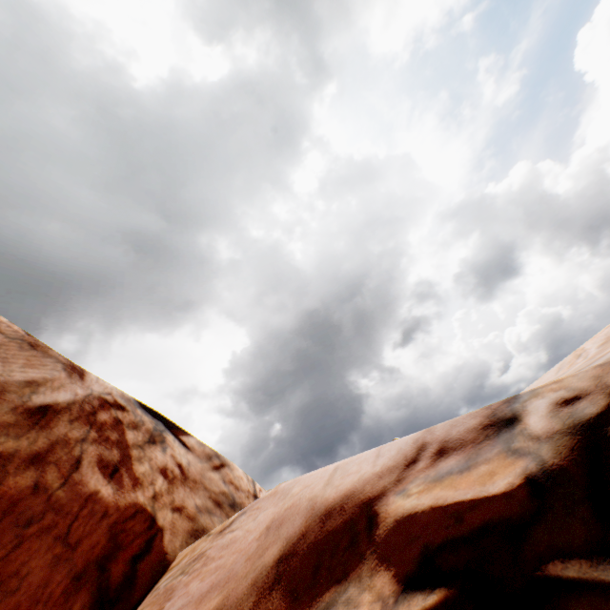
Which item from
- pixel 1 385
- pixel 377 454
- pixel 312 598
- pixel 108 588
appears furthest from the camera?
pixel 1 385

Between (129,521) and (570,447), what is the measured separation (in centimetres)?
636

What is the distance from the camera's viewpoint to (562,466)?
2199mm

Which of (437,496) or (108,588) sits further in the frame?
(108,588)

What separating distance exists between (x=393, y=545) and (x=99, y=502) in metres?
5.12

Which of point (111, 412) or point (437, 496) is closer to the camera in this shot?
point (437, 496)

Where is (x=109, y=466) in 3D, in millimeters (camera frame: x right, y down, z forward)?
(-3635, 2998, 5660)

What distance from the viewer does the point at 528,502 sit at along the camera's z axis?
2.10 m

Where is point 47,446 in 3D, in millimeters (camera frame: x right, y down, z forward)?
(-4250, 2333, 5027)

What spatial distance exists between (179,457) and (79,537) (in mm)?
2539

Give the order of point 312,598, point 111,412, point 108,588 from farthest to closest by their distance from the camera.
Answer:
point 111,412, point 108,588, point 312,598

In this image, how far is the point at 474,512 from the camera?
231 cm

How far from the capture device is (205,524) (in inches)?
248

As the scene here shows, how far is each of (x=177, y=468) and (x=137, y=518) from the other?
1526 mm

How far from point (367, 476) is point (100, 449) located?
5.01 m

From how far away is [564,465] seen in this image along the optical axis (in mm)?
2197

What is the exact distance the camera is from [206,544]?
511 cm

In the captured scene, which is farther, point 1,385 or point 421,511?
point 1,385

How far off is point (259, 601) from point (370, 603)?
59.6 inches

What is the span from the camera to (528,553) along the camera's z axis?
1.81 m

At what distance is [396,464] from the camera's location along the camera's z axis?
369 centimetres

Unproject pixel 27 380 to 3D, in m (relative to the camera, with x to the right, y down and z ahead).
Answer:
(-4.97, 1.36, 5.46)

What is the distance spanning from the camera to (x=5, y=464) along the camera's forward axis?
4453mm
